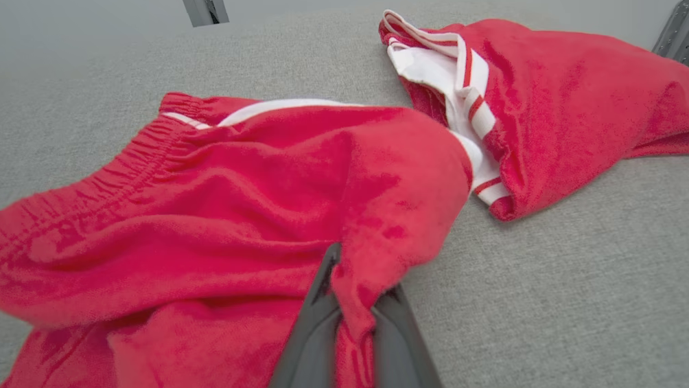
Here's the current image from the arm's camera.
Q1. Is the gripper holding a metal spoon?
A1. No, the gripper is holding red fabric.

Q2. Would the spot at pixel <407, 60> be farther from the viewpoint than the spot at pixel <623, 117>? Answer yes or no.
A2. Yes.

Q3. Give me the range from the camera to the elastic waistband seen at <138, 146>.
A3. Approximately 0.128 m.

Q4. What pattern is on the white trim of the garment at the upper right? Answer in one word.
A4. Striped

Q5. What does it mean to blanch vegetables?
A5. Boil them briefly, then cool them quickly

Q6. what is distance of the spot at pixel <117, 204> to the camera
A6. Approximately 0.113 m.

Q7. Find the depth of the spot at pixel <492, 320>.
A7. Approximately 0.134 m.

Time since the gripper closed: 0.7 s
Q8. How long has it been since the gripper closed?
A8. 0.7 seconds

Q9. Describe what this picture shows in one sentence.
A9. A dark gripper is pinching a red garment with a gathered waistband, while another red garment with white trim lies nearby on a grey fabric surface.

